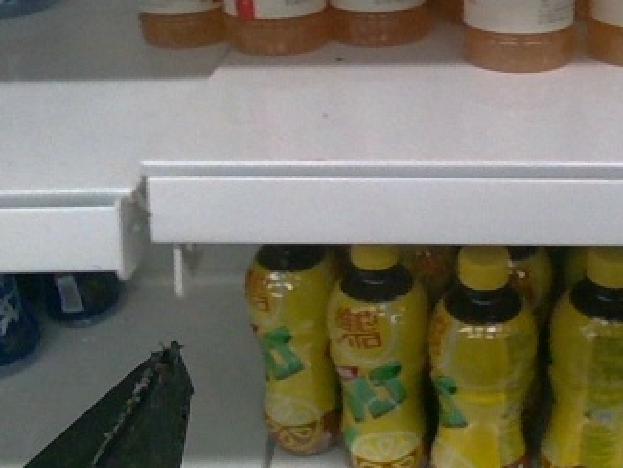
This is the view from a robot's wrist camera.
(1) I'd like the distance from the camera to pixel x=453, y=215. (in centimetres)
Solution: About 32.4 cm.
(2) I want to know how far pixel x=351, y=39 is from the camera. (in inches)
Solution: About 18.7 in.
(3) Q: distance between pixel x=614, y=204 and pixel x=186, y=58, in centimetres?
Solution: About 29.5 cm.
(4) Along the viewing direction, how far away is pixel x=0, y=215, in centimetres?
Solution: About 34.9 cm.
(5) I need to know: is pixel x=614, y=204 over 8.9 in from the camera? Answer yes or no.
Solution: Yes.
